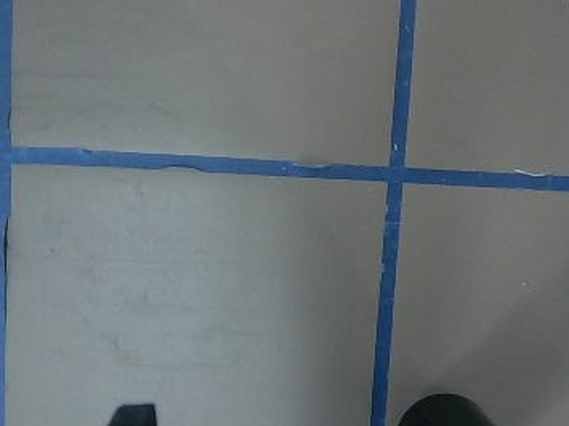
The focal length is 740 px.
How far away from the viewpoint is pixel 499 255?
18.55 inches

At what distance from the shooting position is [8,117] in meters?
0.452

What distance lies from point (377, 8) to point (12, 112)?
0.230m

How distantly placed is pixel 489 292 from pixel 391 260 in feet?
0.220

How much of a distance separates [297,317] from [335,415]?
0.070 m

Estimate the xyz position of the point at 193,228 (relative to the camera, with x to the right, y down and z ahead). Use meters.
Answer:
(-0.056, 0.009, 0.466)

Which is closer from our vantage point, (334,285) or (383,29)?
(383,29)

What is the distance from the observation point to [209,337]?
0.479 metres

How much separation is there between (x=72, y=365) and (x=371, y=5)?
291mm

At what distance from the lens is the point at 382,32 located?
1.459 feet

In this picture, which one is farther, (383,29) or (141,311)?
(141,311)

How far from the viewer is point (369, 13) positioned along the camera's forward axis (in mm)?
443

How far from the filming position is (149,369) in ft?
1.580

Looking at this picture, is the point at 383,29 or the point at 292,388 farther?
the point at 292,388

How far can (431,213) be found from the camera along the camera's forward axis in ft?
1.528

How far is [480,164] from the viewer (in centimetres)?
46.0

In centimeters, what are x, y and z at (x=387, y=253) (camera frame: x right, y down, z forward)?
(6.5, 2.6, 47.0)

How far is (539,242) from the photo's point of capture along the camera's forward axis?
1.541ft

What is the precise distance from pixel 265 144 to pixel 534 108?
0.559 feet

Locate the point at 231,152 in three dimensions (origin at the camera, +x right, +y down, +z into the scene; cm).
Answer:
(-3.2, -3.7, 45.7)

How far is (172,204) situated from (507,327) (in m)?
0.228
